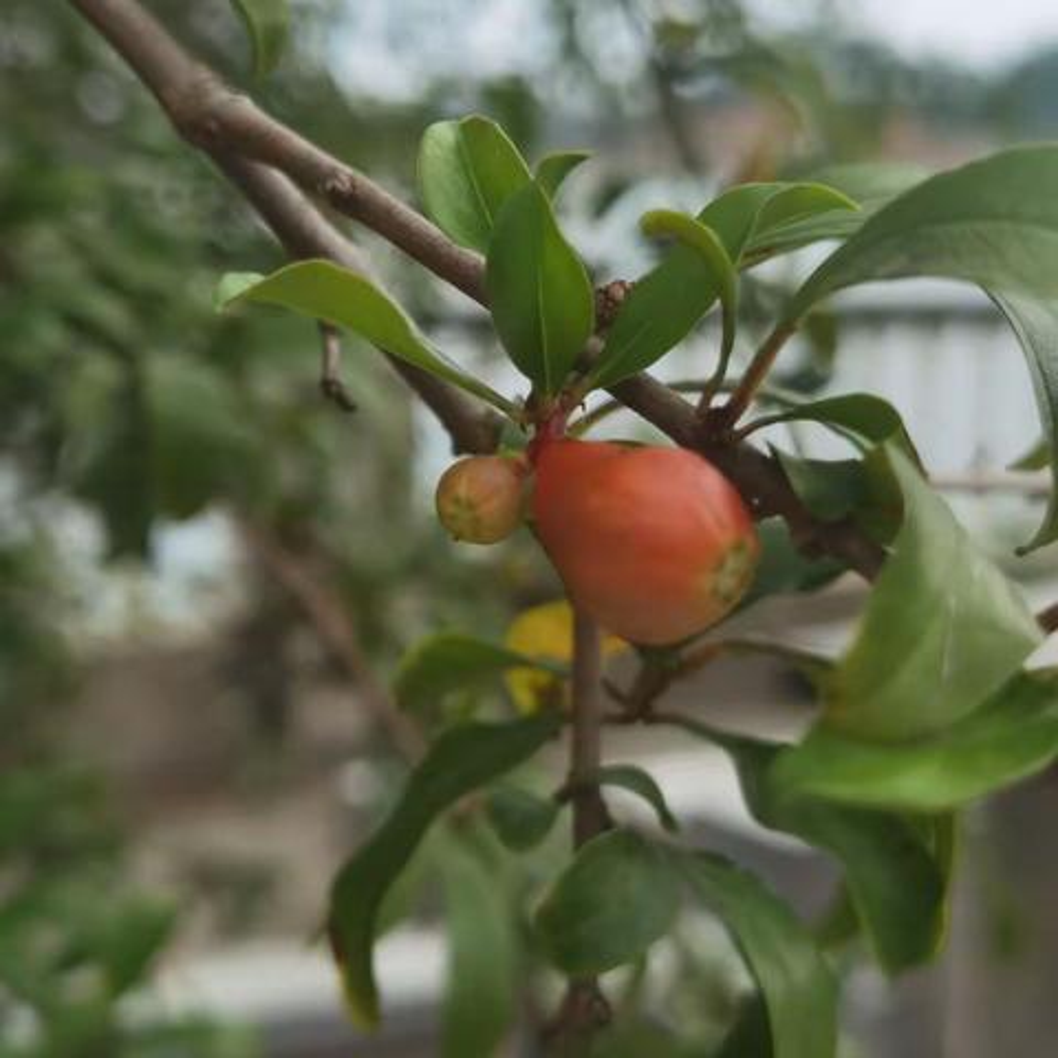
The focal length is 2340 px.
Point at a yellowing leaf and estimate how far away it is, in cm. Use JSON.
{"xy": [549, 646], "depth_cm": 33.1}
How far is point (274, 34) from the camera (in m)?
0.303
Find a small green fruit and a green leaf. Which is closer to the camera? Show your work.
Small green fruit: at (481, 499), depth: about 24.2 cm
Green leaf: at (406, 832), depth: about 30.3 cm
Comparison: 24.2 < 30.3
Closer to the camera: small green fruit
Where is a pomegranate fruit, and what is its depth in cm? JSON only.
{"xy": [644, 536], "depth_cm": 23.3}
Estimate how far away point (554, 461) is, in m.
0.246
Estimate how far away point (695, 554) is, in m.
0.232
